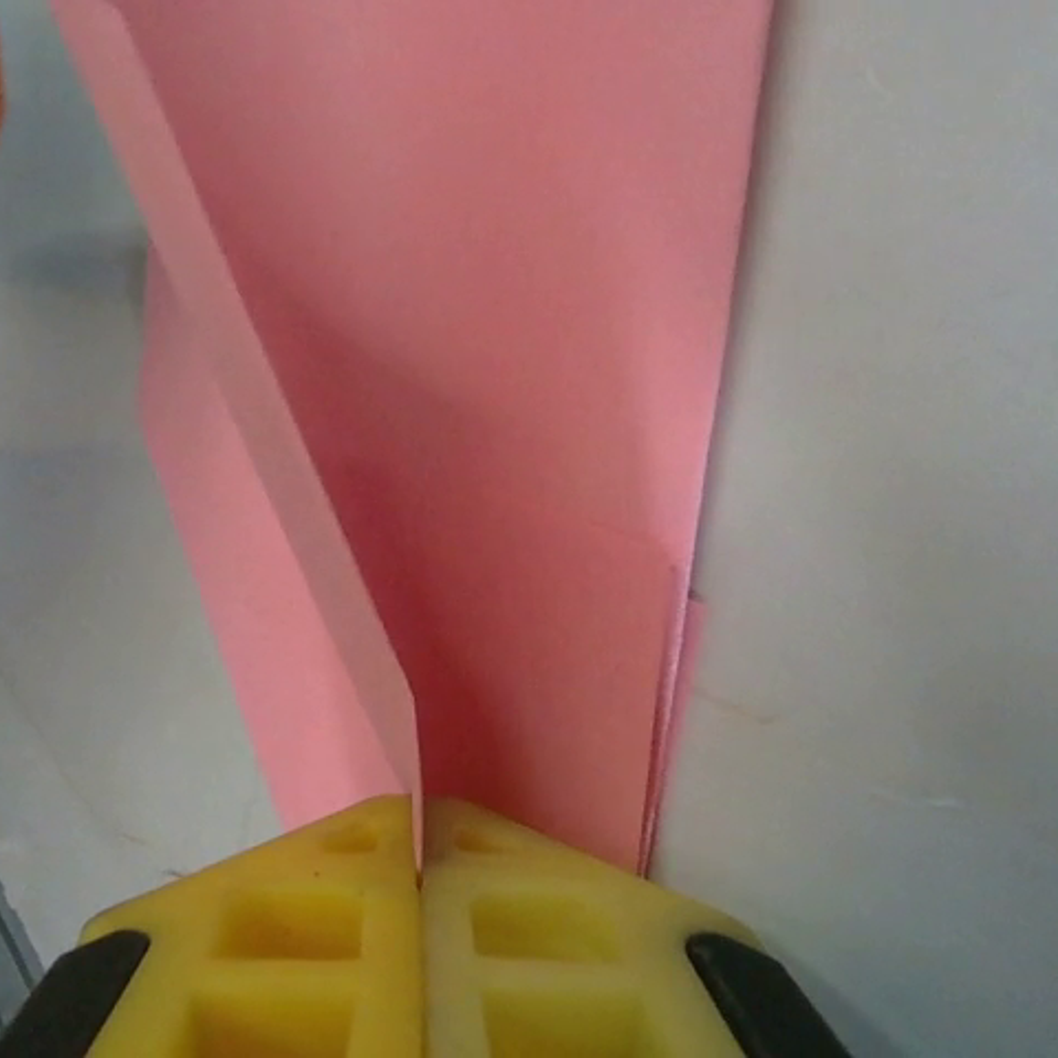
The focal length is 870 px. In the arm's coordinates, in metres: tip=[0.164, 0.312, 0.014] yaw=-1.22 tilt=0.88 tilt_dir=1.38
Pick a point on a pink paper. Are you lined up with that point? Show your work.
Pink paper: at (444, 221)
Spot straight below the gripper: (455, 825)
Error right in the image ≈ 0.000 m
Error up in the image ≈ 0.067 m
Image right, in the arm's axes = (cos(yaw), sin(yaw)) = (cos(-1.22), sin(-1.22)) = (0.344, -0.939)
Image up, in the arm's axes = (-sin(yaw), cos(yaw)) = (0.939, 0.344)
Move = error right × image right + error up × image up = 0.000 × (0.344, -0.939) + 0.067 × (0.939, 0.344) = (0.063, 0.023) m
Goal = tip + move = (0.164, 0.312) + (0.063, 0.023) = (0.227, 0.335) m
Length of the move = √(0.063² + 0.023²) = 0.067 m
Lined up (within 0.02 m)? 0.067 ≥ 0.02, so no
